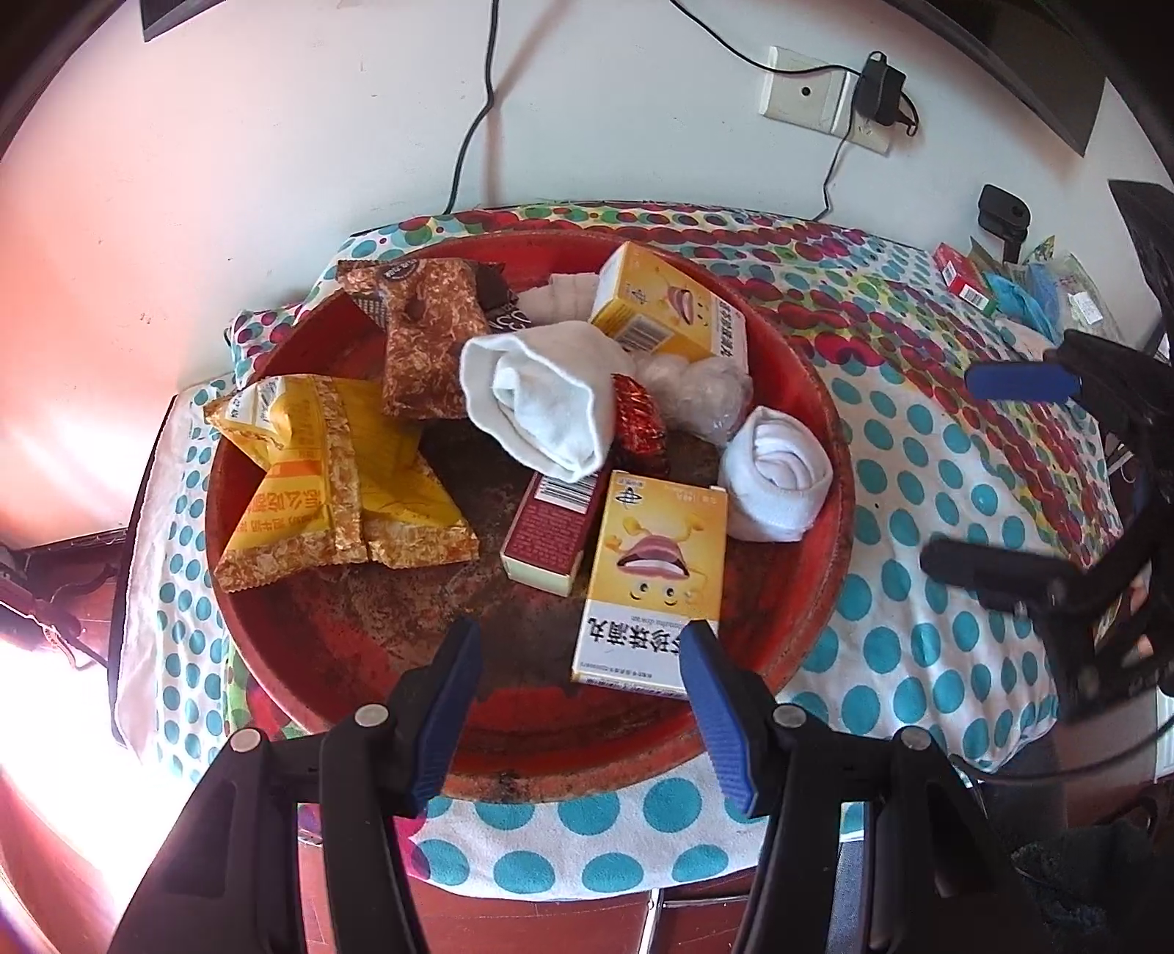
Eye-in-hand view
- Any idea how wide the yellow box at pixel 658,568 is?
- 0.050 meters
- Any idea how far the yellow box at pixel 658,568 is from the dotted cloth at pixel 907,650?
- 0.150 meters
